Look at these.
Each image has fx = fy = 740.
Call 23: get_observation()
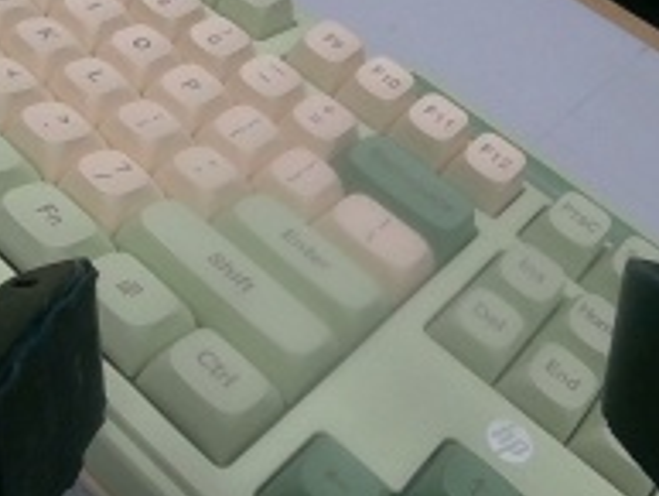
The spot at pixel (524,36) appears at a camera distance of 36 centimetres.
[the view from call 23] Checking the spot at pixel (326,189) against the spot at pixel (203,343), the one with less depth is the spot at pixel (203,343).
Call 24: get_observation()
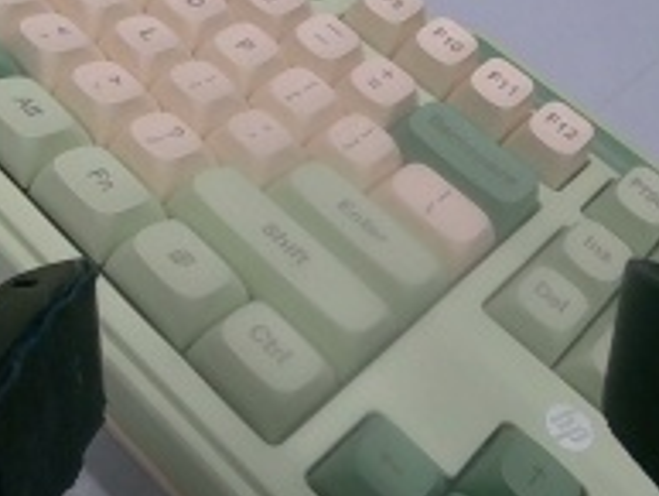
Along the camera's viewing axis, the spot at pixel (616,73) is 31 centimetres out.
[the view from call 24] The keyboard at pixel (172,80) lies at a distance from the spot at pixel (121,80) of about 1 centimetre.
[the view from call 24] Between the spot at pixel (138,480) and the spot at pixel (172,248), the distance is 4 centimetres.
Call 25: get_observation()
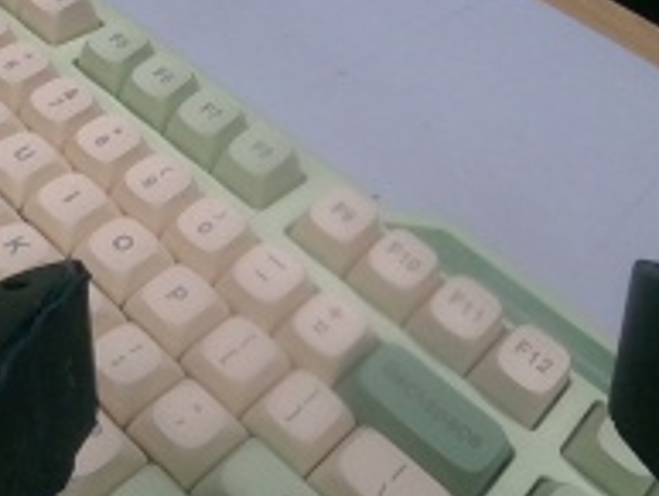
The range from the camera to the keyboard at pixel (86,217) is 17 centimetres.
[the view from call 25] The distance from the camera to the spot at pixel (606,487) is 16 centimetres.
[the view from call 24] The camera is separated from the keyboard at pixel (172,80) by 17 centimetres.
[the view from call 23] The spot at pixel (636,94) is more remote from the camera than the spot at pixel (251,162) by 18 centimetres.
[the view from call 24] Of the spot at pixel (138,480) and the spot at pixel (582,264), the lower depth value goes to the spot at pixel (138,480).
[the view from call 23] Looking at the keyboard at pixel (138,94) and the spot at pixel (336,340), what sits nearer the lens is the spot at pixel (336,340).
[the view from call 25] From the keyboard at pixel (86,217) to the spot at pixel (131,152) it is 2 centimetres.
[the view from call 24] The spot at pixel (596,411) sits 15 centimetres from the camera.
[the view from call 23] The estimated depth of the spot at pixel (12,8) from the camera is 19 centimetres.
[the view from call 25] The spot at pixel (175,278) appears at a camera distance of 17 centimetres.
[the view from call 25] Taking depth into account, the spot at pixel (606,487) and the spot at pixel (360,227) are 8 centimetres apart.
